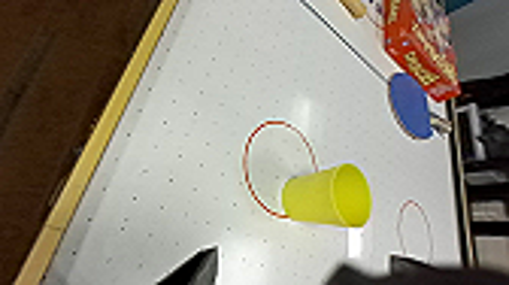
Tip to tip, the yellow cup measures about 10.1cm.
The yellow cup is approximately 5.5cm in width.
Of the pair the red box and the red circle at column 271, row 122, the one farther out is the red box.
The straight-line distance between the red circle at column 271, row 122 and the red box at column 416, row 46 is 44.9cm.
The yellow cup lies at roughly 28.7cm from the camera.
